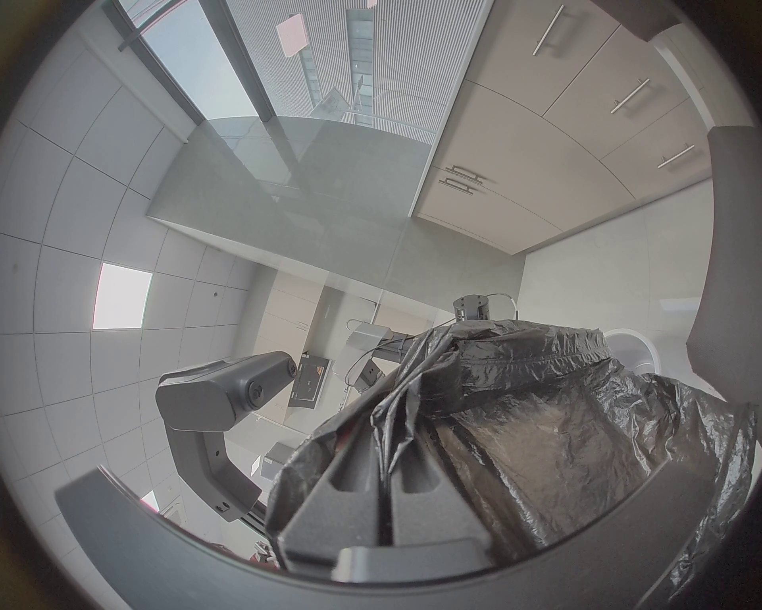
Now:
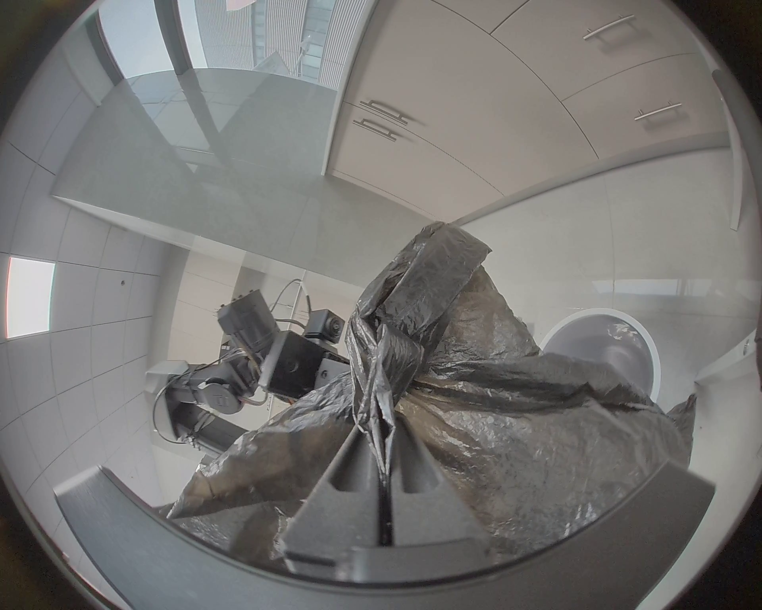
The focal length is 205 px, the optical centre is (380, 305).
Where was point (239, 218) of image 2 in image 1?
[344, 252]
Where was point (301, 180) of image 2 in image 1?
[392, 222]
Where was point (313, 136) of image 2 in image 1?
[398, 182]
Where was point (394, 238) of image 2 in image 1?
[470, 268]
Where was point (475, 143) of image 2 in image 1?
[535, 194]
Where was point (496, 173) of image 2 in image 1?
[554, 215]
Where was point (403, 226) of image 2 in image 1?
[477, 257]
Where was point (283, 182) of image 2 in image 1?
[378, 223]
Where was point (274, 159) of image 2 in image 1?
[368, 203]
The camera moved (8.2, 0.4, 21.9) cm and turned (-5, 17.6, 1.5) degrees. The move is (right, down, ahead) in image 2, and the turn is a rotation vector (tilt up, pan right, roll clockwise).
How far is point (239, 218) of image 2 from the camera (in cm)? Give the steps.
Same point in image 1: (344, 252)
Lens distortion: too large to triangulate
Estimated depth: about 72.1 cm
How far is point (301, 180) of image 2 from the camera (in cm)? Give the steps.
Same point in image 1: (392, 222)
Lens distortion: too large to triangulate
Estimated depth: about 80.1 cm
